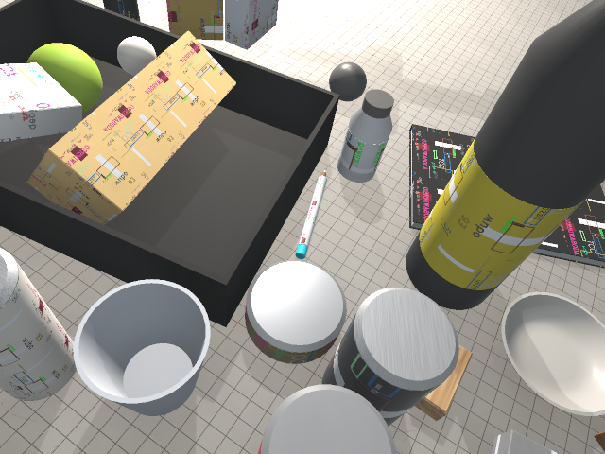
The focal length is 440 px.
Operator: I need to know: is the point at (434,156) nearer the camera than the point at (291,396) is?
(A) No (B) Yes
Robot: A
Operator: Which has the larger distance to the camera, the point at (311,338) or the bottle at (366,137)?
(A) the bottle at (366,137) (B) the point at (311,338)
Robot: A
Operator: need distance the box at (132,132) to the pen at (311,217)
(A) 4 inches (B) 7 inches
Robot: B
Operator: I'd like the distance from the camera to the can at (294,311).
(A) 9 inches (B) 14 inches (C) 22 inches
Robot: B
